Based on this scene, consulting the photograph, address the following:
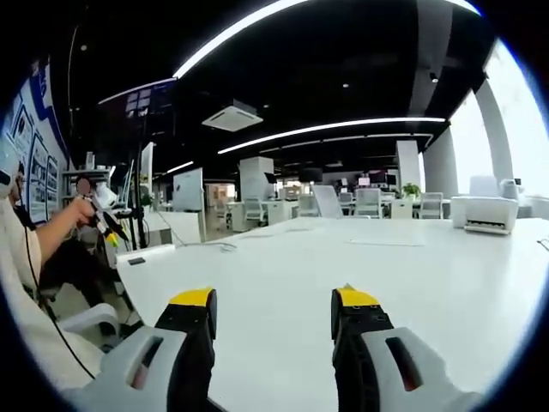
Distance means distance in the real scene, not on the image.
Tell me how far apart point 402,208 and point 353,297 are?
3186mm

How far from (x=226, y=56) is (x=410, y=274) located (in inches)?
105.47

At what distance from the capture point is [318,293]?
0.276 meters

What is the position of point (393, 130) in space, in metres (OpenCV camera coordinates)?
(3.274, -2.154, 3.826)

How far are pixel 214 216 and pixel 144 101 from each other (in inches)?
173.00

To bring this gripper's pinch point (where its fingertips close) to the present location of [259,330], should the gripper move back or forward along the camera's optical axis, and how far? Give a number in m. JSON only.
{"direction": "forward", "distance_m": 0.062}

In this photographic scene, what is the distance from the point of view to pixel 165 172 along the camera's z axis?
443.2 centimetres

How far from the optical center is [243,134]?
14.177 feet

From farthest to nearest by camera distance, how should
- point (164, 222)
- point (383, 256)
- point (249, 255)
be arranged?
point (164, 222), point (249, 255), point (383, 256)

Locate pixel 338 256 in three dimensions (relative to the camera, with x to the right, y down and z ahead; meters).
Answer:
(0.173, 0.128, 0.452)

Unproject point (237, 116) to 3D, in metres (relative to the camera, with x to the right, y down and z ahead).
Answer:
(-0.692, -1.743, 3.056)

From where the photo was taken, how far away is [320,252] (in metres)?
0.498

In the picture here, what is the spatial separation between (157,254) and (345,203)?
5.214 meters

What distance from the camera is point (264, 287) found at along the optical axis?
309 millimetres

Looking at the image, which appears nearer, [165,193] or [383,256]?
[383,256]

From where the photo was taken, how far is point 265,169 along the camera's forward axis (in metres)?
4.902

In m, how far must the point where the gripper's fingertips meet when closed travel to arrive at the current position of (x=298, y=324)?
0.121

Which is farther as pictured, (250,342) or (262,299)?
(262,299)

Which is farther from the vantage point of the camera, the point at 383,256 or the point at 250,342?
the point at 383,256

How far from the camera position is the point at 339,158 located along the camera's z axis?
4.760 m

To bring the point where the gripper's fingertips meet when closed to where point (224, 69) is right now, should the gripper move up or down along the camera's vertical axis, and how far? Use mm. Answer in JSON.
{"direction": "up", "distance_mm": 2026}

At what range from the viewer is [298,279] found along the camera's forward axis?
33.7cm

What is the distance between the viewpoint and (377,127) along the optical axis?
3857mm

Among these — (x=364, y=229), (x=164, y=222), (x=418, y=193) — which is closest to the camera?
(x=364, y=229)

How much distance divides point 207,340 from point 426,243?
65.6 centimetres

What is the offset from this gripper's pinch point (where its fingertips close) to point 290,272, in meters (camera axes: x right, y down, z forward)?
(0.024, 0.083, 0.247)

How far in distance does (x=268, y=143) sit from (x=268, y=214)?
6.592ft
